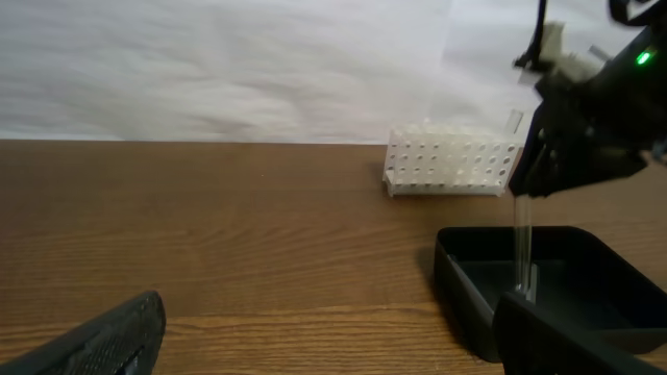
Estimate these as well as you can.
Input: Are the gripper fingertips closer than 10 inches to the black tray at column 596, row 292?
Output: No
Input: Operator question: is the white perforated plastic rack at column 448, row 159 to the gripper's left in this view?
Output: No
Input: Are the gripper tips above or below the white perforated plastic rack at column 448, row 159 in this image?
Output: Below
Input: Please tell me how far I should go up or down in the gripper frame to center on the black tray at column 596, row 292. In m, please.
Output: 0.177 metres down
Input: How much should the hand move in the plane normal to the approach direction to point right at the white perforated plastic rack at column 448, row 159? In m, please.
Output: 0.162 metres to the right, 0.101 metres down
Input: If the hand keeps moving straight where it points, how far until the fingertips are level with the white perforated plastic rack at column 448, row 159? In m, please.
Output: 0.380 metres
